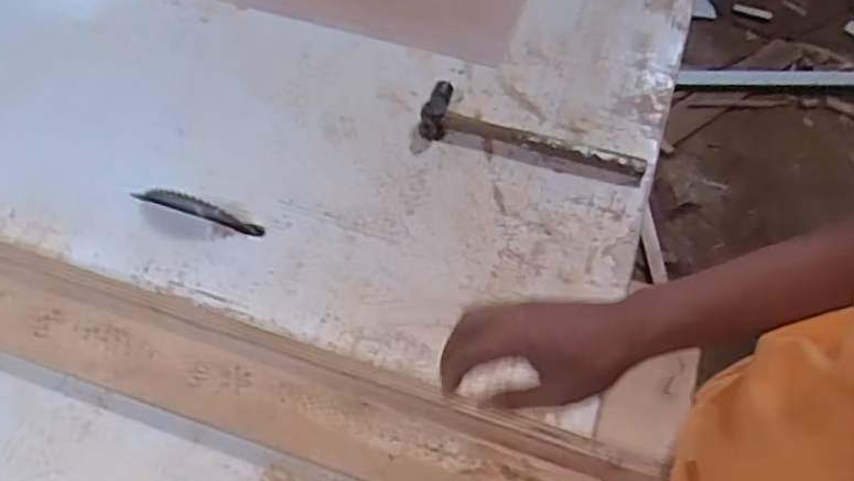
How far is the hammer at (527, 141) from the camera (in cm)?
80.9
